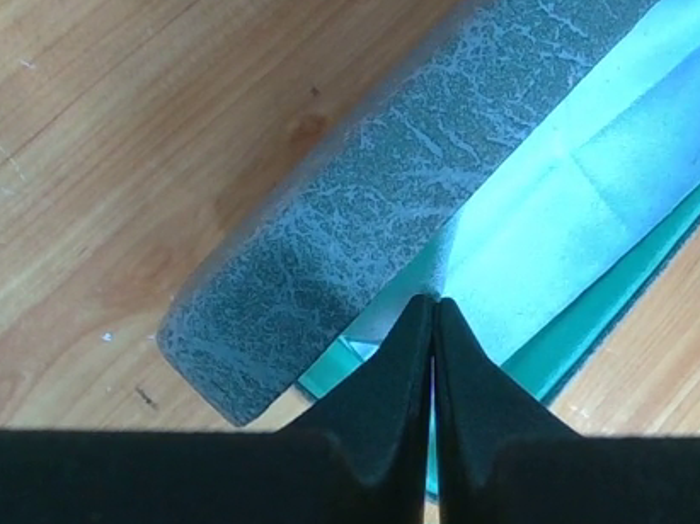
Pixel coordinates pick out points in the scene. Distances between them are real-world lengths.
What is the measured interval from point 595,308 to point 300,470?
0.16 meters

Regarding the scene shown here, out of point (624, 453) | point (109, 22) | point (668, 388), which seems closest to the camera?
point (624, 453)

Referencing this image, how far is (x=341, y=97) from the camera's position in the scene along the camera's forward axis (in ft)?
0.56

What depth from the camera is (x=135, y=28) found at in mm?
155

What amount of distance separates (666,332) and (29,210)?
0.576ft

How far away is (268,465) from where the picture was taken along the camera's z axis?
0.112 ft

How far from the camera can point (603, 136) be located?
0.18 meters

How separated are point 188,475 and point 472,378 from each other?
69mm

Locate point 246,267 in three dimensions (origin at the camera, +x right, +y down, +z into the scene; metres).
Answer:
(-0.015, 0.001, 0.108)

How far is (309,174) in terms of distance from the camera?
114 mm

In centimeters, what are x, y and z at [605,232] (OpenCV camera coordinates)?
(6.5, -0.8, 18.1)

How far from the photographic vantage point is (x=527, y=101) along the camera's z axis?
10.3 cm

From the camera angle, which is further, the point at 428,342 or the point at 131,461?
the point at 428,342

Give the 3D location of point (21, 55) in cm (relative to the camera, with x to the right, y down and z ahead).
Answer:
(-6.5, -4.1, 15.1)

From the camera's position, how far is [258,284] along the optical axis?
10.8 centimetres

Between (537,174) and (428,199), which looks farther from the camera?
(537,174)

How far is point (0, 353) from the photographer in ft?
0.54

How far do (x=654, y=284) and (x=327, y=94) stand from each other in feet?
0.38

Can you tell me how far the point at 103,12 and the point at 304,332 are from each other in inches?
3.41

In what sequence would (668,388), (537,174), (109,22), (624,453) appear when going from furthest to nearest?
(668,388) → (537,174) → (109,22) → (624,453)

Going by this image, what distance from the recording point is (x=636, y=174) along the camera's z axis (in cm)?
18.1

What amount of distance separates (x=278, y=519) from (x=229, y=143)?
141 millimetres

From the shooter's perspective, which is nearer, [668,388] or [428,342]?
[428,342]
